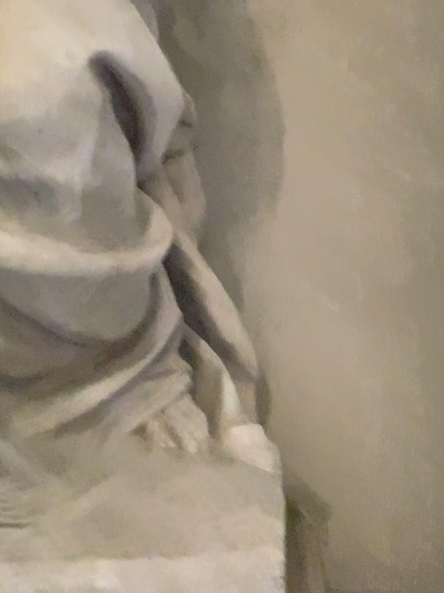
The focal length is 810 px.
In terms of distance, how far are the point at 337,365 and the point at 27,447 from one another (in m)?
0.98

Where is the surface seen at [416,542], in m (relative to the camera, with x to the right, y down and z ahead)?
(0.51, 0.64, 2.21)

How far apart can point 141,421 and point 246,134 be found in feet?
3.27

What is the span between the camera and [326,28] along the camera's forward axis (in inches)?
92.0

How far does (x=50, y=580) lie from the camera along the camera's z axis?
151cm

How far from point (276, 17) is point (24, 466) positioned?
1529mm

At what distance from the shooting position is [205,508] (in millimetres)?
1595

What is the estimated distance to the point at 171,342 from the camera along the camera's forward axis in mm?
1934

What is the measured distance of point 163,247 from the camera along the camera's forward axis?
1793 millimetres

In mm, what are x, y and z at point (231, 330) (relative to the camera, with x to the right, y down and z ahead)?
(25, 90, 2158)

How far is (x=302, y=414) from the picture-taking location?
7.77 ft

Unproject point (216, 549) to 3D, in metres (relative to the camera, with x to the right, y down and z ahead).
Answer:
(-0.01, 0.45, 1.51)

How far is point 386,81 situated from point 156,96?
89cm

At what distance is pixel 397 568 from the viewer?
7.33ft

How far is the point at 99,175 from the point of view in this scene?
1505 mm

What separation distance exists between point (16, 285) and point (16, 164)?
228mm

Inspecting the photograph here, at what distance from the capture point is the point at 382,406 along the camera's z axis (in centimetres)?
226

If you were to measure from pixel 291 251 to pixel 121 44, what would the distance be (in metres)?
1.04
